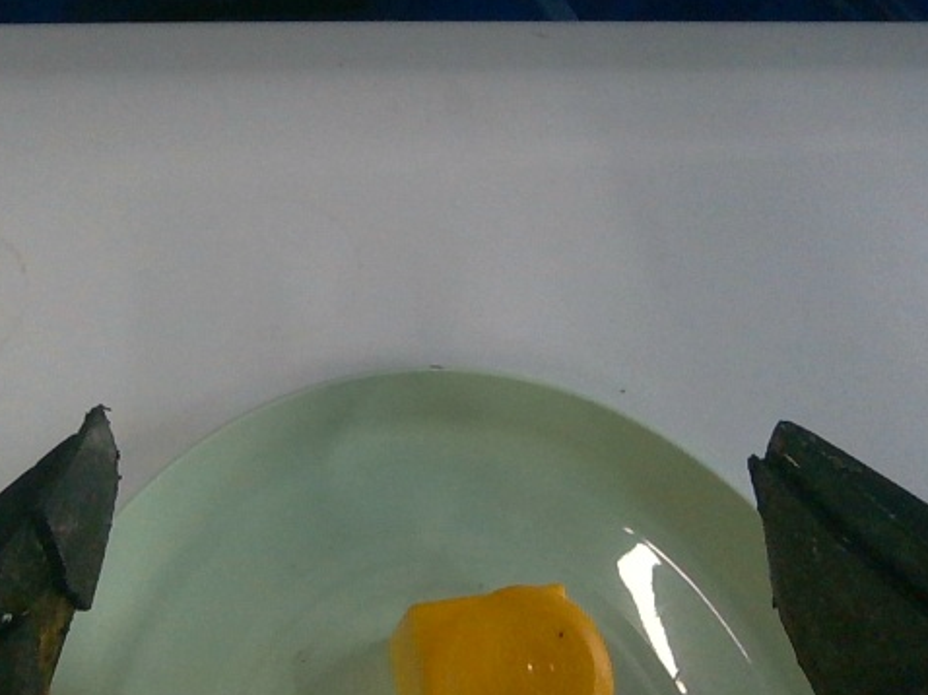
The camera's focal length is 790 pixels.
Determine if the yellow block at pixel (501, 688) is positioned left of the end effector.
No
